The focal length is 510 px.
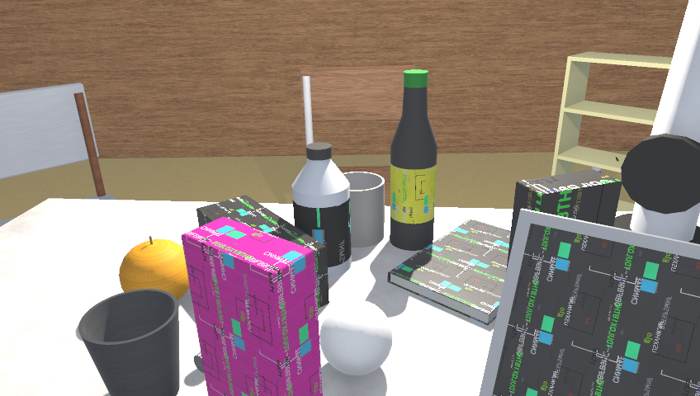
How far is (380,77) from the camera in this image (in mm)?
1854

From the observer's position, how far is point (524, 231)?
0.355 metres

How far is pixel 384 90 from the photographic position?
6.142 feet

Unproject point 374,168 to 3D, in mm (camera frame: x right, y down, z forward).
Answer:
(95, -115, 1975)

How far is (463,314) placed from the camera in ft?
1.779

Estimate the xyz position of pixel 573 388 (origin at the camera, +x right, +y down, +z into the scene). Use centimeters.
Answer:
(14.6, 12.5, 33.1)

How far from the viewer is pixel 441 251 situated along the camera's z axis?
64.4 centimetres

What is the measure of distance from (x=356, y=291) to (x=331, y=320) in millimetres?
147

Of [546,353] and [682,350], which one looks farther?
[546,353]

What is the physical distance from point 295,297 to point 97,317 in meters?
0.212

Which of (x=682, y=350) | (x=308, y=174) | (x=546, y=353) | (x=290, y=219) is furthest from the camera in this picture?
(x=290, y=219)

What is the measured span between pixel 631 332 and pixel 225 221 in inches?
11.01

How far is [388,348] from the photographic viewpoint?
0.444 meters

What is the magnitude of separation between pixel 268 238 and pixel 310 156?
0.826 feet

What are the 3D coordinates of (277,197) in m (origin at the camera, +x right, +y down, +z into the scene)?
(-0.419, -0.002, 2.931)

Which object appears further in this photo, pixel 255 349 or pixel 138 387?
pixel 138 387

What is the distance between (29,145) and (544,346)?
1708mm

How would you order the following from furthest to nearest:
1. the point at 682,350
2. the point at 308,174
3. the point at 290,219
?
the point at 290,219, the point at 308,174, the point at 682,350

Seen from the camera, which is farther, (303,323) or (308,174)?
(308,174)

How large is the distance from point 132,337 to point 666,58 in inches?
69.23

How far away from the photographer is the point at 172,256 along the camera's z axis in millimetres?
547

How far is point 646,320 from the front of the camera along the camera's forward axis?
1.027 feet

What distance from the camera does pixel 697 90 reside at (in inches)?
21.20
